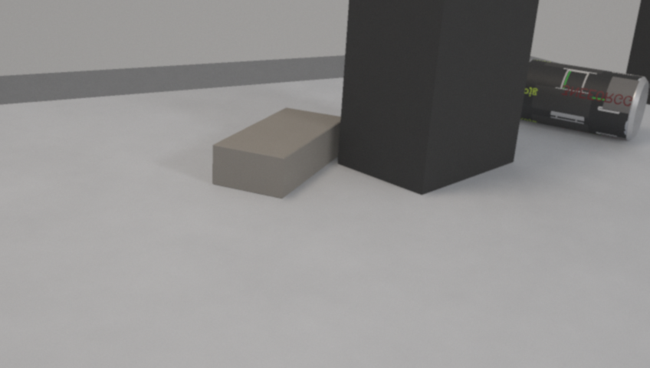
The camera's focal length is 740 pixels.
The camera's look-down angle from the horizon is 20°.
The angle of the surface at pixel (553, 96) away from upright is 8°.
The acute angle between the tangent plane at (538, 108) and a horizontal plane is 71°.
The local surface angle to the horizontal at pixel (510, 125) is 90°.
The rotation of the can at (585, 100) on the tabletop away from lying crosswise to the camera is 33°.
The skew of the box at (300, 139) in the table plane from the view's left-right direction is 68°.
